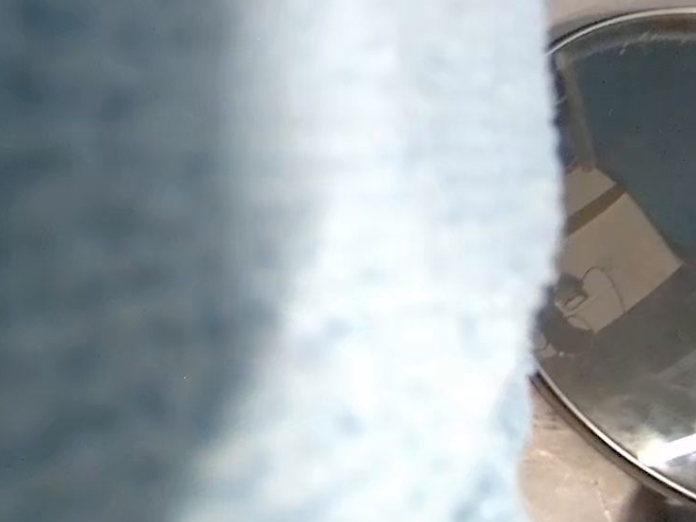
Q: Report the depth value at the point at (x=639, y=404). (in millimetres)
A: 372 millimetres
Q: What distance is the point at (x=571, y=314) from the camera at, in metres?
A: 0.379 metres
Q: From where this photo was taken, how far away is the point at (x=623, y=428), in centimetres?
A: 36.7 centimetres
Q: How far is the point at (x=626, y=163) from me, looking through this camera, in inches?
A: 16.1 inches
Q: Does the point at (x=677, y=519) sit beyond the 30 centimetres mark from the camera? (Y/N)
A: Y
